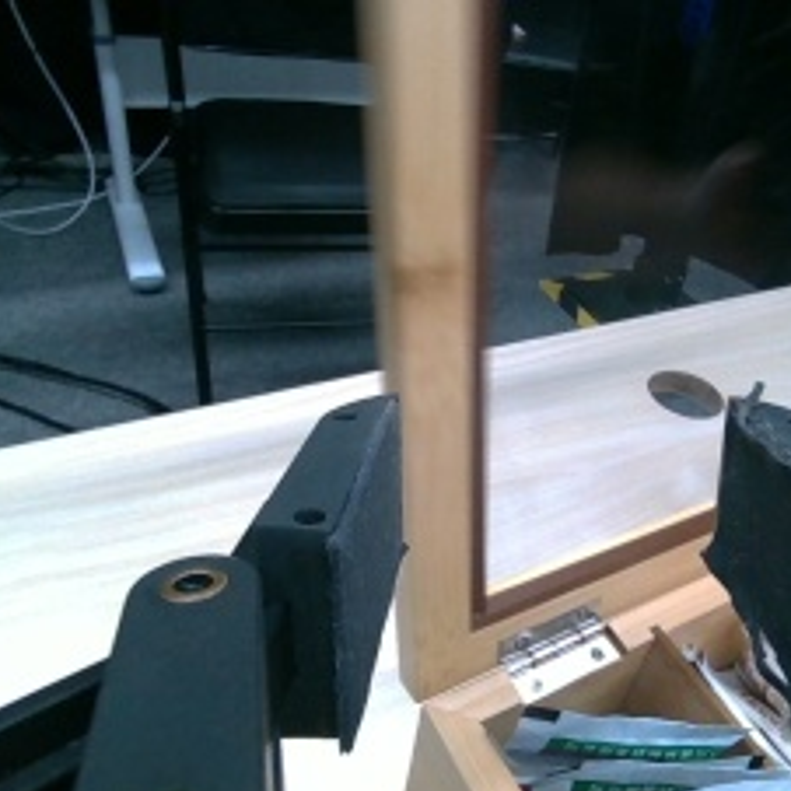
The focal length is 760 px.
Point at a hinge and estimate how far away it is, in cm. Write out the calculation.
Location: (565, 649)
Endpoints: (545, 624), (573, 680)
Size in pixels = √((573 − 545)² + (680 − 624)²) = 63 px
Real size ≈ 1.9 cm
Distance from the camera = focal length × real size / size in pixels = 760 × 1.9 / 63 = 22.9 cm
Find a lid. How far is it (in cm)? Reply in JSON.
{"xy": [579, 435], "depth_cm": 22.5}
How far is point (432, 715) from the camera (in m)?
0.21
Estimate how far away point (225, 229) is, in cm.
110.1
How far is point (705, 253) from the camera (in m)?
0.23
